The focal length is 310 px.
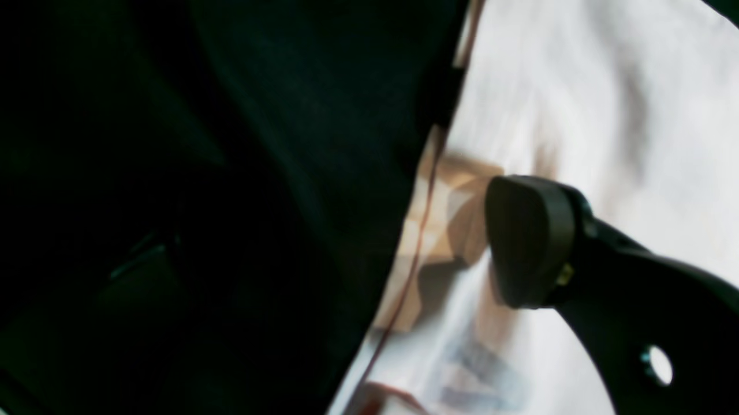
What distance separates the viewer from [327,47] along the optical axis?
0.324ft
